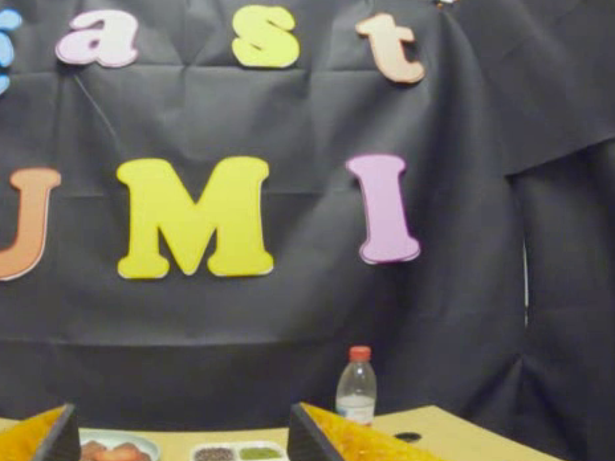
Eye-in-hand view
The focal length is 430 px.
Guess how far the spot at (330, 105) is from the lens.
=> I'd estimate 1088 mm.
What is the distance between the camera and the spot at (127, 93)?
=> I'd say 947 mm.
Q: distance between the spot at (86, 103) and the spot at (255, 319)?
=> It's about 734 mm.
How far apart, point to point, are the spot at (365, 409) and the spot at (330, 105)?
=> Roughly 840 mm in a straight line.
Guess how far the spot at (86, 103) is from the lens.
=> Approximately 919 mm.
The spot at (506, 244) or the spot at (365, 409), farther from camera?
=> It's the spot at (506, 244).
Quick one: depth of the spot at (255, 319)?
=> About 935 mm.
What distance is the spot at (84, 394) from the camera at?
=> Close to 790 mm.
